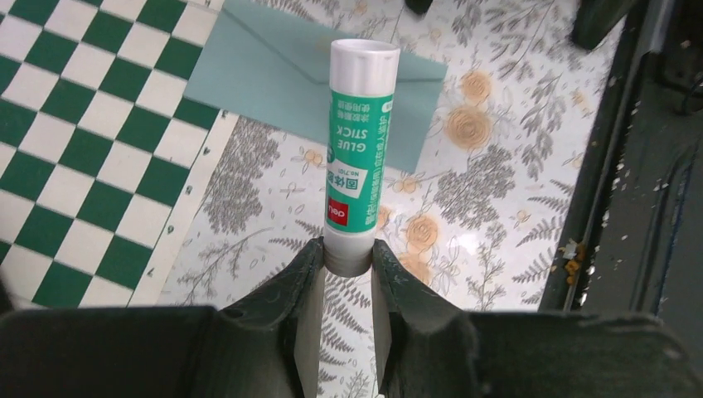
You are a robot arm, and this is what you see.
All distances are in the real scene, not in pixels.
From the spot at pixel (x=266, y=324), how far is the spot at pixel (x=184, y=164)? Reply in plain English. About 11.2 inches.
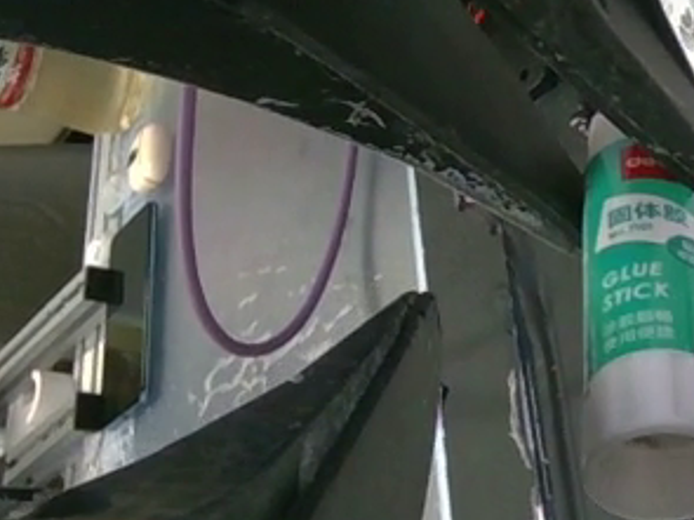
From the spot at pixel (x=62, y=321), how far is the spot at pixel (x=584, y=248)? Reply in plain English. About 31.3 inches.
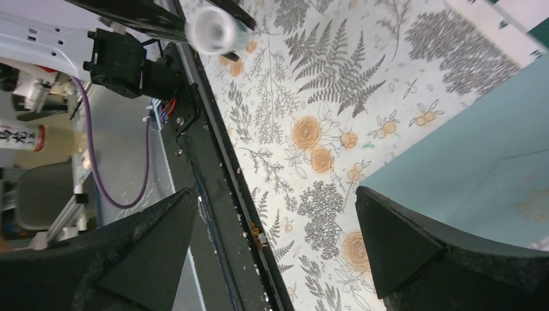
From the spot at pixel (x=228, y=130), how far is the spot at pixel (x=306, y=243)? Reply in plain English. About 8.1 inches.
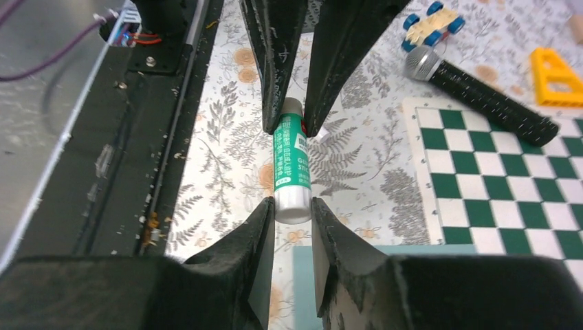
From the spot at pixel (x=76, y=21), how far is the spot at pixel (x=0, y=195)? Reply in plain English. About 11.8 inches.
